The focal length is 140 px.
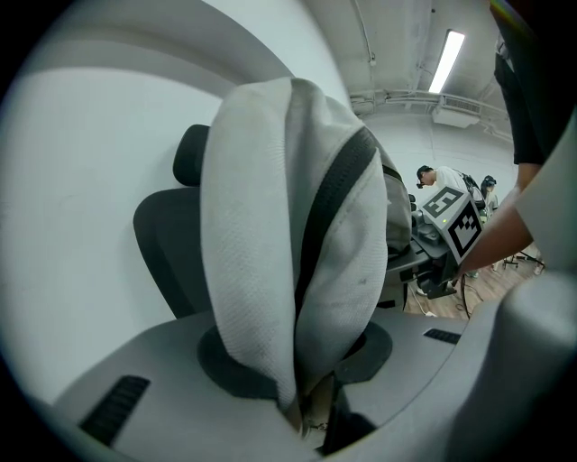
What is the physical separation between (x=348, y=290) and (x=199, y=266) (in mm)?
297

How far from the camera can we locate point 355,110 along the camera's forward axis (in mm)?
2237

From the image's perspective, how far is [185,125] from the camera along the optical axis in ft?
0.768

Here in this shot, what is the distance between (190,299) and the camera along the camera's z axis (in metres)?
0.232

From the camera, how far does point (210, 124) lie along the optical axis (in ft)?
0.944

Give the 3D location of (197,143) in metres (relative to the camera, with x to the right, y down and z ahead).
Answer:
(-0.203, -0.193, 0.238)

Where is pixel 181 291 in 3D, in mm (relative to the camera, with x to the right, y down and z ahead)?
(-221, 126, 222)

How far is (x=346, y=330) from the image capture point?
6.9cm

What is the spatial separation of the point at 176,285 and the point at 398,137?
3.885 m

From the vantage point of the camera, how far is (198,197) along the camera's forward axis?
0.265 metres

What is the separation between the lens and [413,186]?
217.5cm

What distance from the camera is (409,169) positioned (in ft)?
7.083

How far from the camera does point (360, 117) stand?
8.061 feet

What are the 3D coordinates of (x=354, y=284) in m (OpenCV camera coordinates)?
(0.037, 0.031, 0.071)

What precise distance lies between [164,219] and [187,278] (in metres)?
0.128
